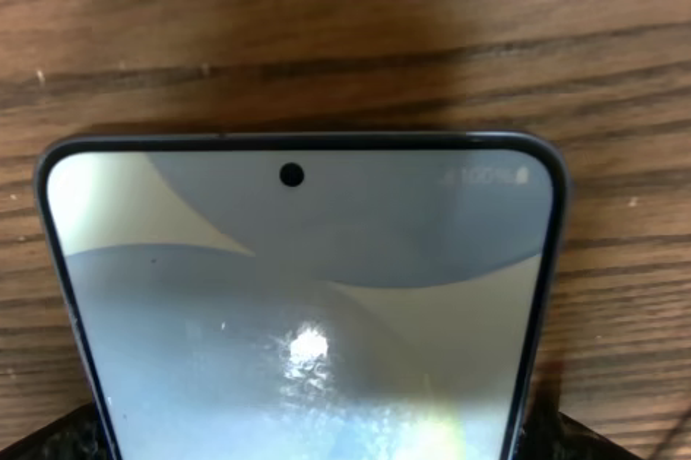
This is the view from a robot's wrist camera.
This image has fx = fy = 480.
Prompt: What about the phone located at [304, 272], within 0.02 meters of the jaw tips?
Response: No

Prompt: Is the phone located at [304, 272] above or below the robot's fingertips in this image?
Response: Above

